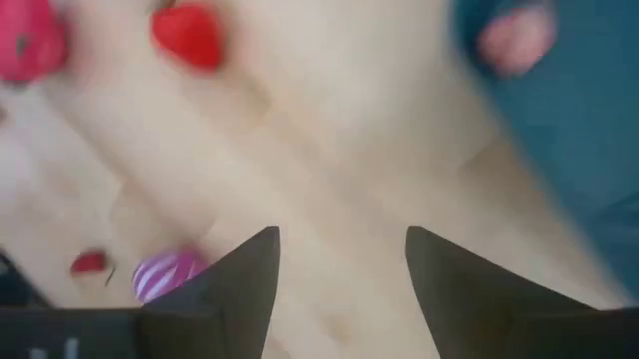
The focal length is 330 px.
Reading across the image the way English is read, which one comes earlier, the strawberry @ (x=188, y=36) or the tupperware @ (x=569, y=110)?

The strawberry

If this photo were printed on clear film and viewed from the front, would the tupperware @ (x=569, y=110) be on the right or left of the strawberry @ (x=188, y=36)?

Right

